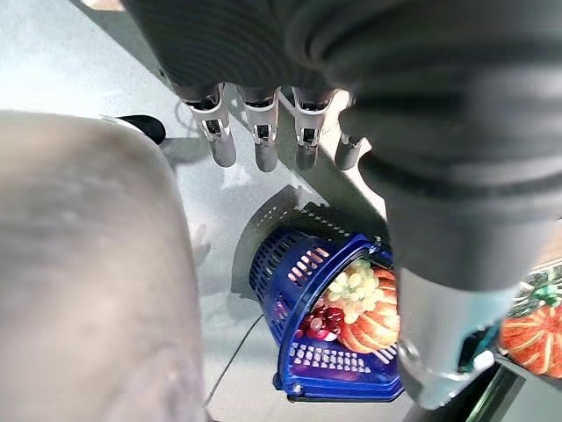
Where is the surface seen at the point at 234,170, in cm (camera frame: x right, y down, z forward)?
(-12.9, -14.1, 67.6)

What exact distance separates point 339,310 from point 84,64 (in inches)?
27.50

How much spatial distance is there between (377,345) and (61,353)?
66.9 centimetres

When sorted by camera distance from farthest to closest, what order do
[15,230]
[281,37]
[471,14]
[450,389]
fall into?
[15,230], [450,389], [281,37], [471,14]

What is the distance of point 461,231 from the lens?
1.96 inches

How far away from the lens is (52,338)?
0.098 meters

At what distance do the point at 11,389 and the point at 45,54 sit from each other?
625 mm

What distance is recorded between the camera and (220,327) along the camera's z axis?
820 millimetres

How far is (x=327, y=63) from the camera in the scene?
0.053 meters

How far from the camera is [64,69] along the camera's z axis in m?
0.494

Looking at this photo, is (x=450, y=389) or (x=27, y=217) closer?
(x=450, y=389)

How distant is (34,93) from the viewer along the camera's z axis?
48.7 centimetres

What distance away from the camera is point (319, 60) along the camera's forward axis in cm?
5.4

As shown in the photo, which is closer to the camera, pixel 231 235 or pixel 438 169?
pixel 438 169

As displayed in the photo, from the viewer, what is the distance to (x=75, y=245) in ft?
0.398

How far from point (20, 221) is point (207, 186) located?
0.566 meters

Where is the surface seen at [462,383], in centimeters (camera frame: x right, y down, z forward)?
(4.9, 4.4, 7.8)
